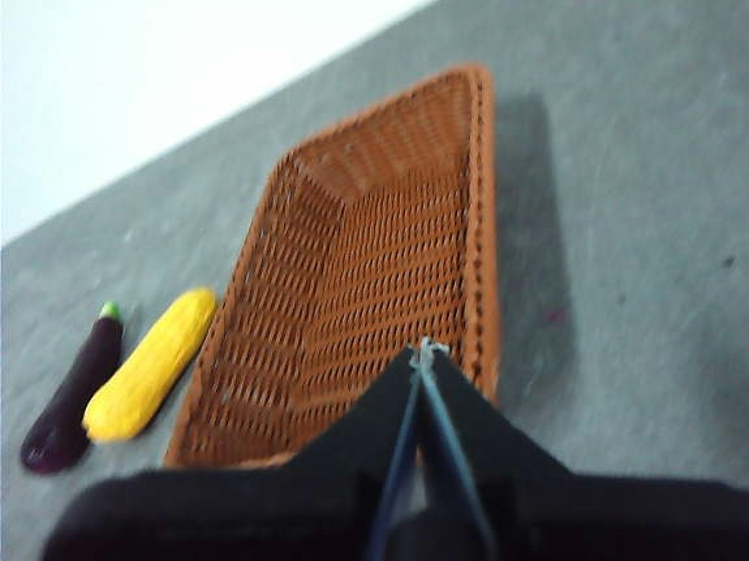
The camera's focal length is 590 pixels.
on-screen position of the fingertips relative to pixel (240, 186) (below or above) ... below
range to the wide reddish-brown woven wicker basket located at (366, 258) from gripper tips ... 293 mm
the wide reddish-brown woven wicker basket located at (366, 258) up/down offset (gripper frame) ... 89 mm down
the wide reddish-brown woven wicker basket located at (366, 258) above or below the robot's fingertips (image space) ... above
